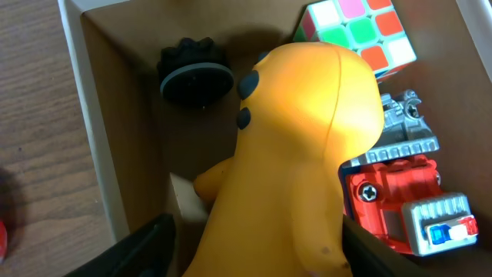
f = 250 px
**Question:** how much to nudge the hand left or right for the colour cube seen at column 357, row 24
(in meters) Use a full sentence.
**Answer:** Relative to the jaws, the side-to-side position of the colour cube seen at column 357, row 24 is 0.070 meters to the right.

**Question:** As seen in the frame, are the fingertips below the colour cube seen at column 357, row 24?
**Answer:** Yes.

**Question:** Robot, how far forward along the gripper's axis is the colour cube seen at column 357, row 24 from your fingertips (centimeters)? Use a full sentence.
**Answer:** Along where the gripper points, the separation between its tips and the colour cube seen at column 357, row 24 is 10.4 centimeters.

